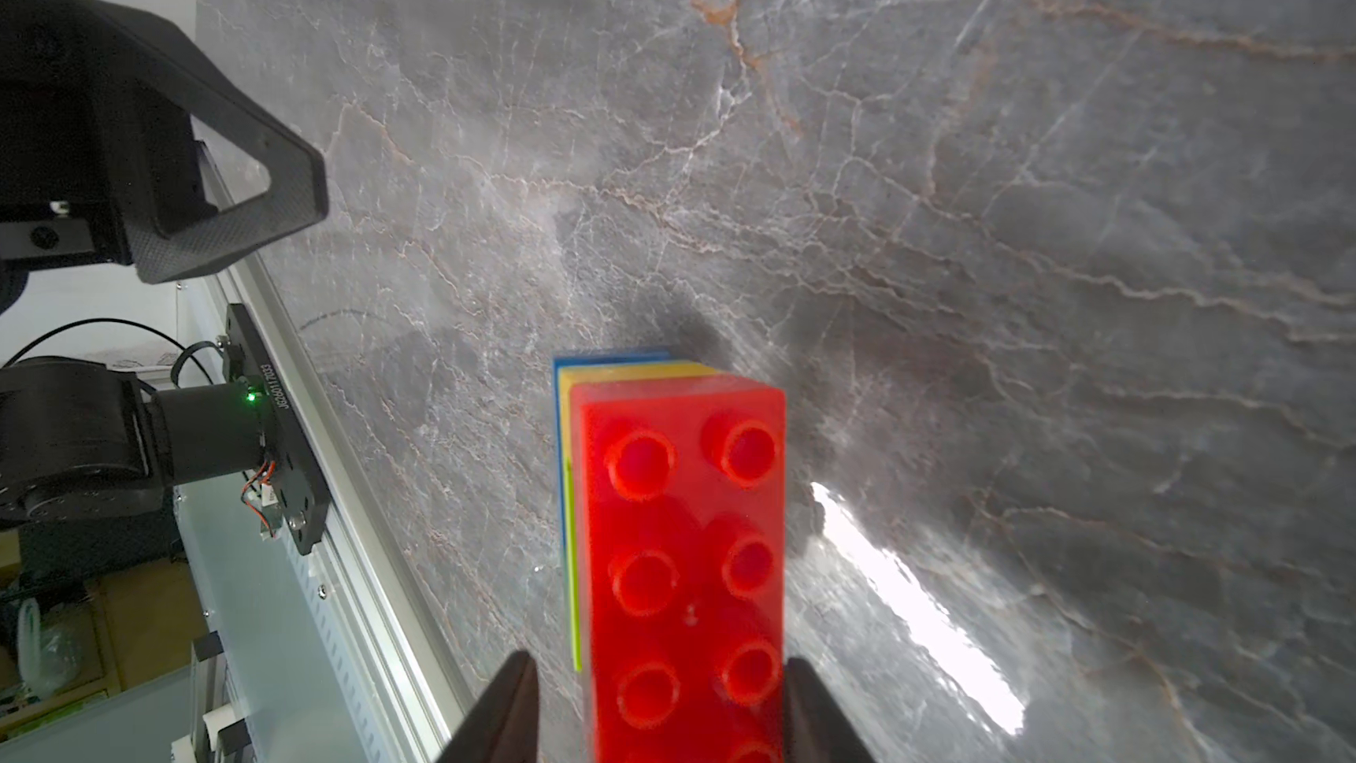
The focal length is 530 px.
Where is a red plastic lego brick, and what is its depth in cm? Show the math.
Location: (677, 457)
Endpoints: (582, 602), (783, 600)
Size in pixels = sqrt((783 - 582)^2 + (602 - 600)^2) = 201 px
Actual size ≈ 3.2 cm
Depth = focal length * actual size / size in pixels = 530 * 3.2 / 201 = 8.4 cm
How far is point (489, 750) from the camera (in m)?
0.076
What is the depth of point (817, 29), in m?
0.119
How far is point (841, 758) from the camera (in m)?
0.071
